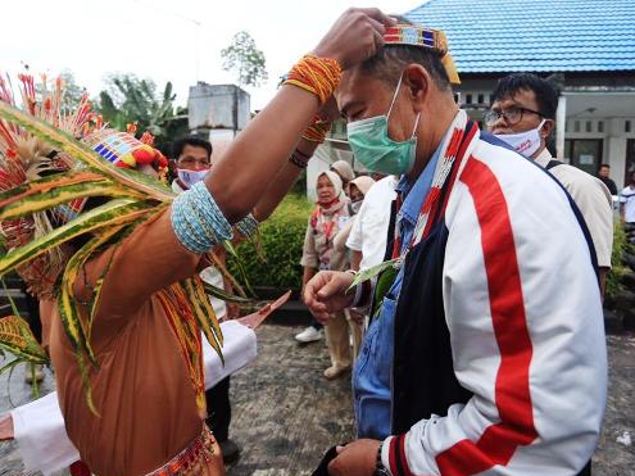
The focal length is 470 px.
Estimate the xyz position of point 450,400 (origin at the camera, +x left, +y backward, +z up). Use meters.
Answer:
(-0.34, -1.19, -0.42)

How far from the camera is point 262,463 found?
3337 mm

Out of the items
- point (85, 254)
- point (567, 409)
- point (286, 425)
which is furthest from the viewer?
point (286, 425)

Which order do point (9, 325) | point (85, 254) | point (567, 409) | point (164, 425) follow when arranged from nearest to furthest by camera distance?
point (567, 409)
point (85, 254)
point (164, 425)
point (9, 325)

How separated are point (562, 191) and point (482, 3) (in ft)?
50.4

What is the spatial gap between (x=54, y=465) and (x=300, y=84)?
1935 mm

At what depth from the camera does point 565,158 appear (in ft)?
40.7

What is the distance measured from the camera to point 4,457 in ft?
11.8

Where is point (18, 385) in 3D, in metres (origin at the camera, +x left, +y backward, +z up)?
(3.12, -4.96, -1.54)

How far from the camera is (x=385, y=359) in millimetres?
1369

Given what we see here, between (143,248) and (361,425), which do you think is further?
(361,425)

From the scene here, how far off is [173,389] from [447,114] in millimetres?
1194

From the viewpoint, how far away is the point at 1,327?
1688 mm

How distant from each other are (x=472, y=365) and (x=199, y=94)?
1151 centimetres

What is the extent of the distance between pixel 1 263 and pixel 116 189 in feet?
0.98

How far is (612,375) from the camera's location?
4.59 meters

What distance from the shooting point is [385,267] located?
1444mm

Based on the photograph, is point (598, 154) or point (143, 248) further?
point (598, 154)

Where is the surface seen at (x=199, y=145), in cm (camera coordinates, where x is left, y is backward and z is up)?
(100, -395, 78)

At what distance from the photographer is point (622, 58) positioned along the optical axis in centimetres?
998

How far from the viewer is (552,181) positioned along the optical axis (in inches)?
45.0

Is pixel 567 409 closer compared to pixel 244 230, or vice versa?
pixel 567 409

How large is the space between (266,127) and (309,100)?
130 mm
